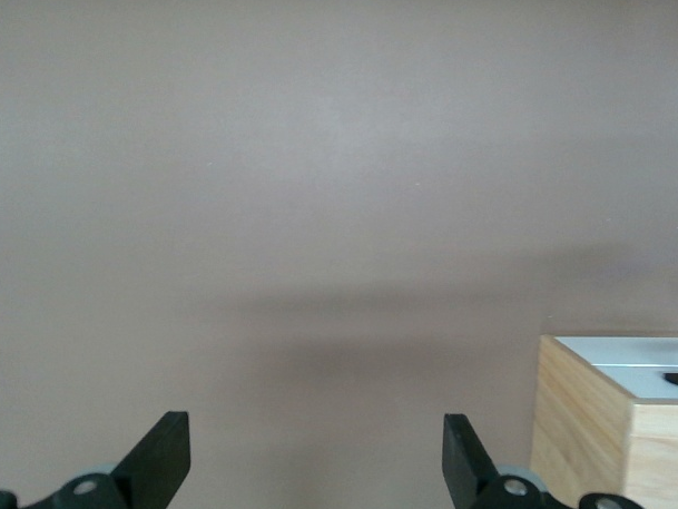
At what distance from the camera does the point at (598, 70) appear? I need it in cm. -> around 53.7 centimetres
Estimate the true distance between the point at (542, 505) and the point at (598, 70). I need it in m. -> around 0.595 metres
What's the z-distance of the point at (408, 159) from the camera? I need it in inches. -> around 22.0 inches
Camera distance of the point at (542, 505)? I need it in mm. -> around 98 millimetres
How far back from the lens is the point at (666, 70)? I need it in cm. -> around 53.4 centimetres
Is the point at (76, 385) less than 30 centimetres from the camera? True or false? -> false
